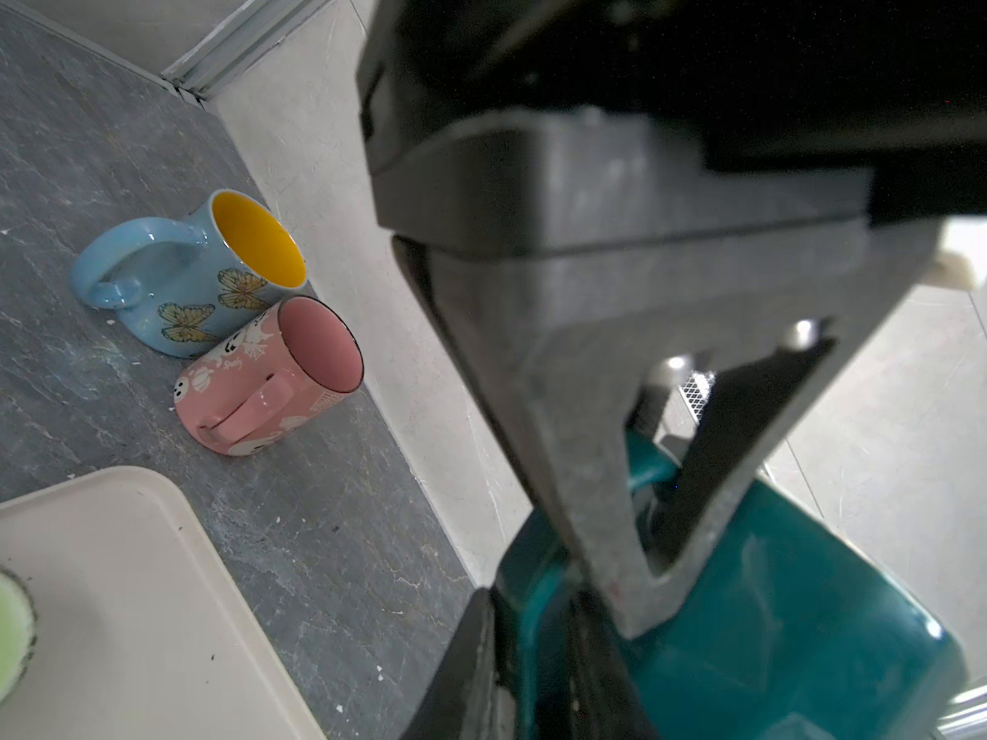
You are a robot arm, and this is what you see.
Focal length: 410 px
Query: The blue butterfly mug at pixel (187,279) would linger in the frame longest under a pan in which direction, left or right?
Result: Left.
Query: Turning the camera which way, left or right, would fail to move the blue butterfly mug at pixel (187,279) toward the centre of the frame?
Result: Right.
